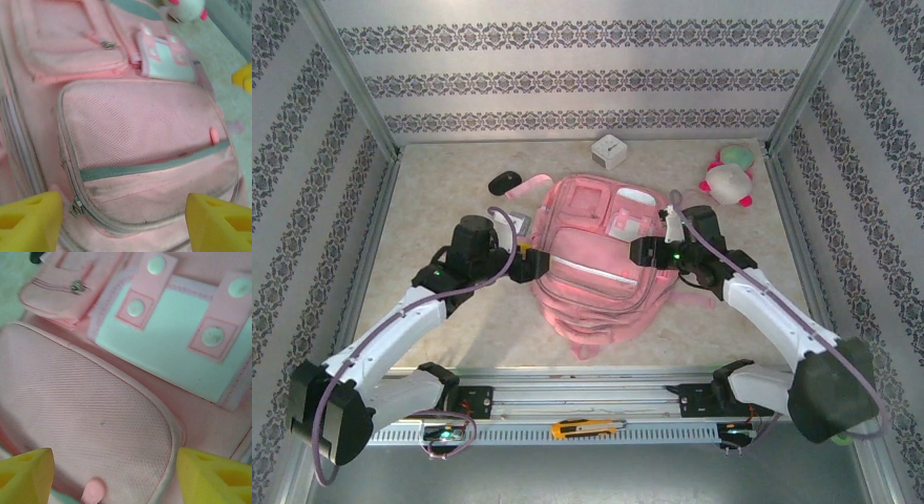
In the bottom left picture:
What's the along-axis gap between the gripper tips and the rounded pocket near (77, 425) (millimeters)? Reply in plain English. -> Approx. 57 mm.
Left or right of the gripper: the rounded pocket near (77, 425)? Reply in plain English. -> That's left.
